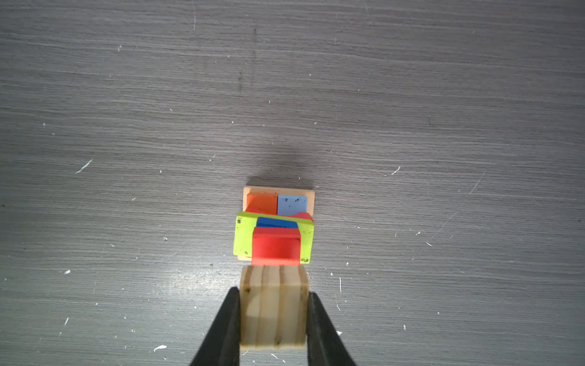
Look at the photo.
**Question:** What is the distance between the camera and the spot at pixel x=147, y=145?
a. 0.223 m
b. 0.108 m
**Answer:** a.

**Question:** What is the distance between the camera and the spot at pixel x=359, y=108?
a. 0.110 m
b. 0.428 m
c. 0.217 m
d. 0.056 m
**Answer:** c.

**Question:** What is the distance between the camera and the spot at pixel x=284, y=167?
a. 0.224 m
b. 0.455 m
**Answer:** a.

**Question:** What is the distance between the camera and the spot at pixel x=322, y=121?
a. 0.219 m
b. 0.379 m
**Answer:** a.

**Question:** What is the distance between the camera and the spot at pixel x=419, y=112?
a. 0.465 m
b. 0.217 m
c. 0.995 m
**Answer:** b.

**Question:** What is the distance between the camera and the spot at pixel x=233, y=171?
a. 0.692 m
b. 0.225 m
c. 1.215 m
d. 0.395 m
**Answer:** b.

